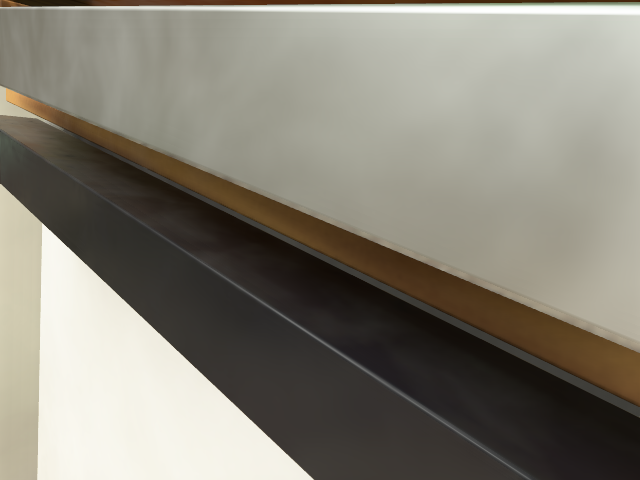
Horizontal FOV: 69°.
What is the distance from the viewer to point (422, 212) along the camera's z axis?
0.246 ft

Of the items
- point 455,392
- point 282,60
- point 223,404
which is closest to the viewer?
point 282,60

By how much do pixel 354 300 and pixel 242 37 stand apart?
0.11 m

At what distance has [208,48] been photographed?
113 mm

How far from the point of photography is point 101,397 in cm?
50.7

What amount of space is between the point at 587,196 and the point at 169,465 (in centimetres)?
43.6

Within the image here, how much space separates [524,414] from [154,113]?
13.6cm

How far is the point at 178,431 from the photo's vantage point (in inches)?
15.37

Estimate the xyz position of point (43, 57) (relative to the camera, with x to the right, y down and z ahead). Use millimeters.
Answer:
(-117, -77, 197)

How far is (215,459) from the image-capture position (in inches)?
13.89

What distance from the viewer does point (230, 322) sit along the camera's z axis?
185mm

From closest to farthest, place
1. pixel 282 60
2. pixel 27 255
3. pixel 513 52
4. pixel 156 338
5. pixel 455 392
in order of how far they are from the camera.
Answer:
pixel 513 52
pixel 282 60
pixel 455 392
pixel 156 338
pixel 27 255

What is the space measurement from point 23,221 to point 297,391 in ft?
2.48

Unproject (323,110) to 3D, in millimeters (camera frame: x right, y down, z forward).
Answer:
(1, -25, 88)

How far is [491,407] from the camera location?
0.13 m

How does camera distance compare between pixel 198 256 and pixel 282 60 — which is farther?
pixel 198 256

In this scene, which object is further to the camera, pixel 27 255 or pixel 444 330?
pixel 27 255

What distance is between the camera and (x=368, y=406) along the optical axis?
138mm

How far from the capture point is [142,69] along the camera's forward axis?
0.14 m

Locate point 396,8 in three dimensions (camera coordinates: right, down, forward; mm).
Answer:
(12, -38, 76)

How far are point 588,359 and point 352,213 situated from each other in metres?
0.09

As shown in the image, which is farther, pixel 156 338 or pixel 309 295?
pixel 156 338

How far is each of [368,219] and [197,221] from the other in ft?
0.61
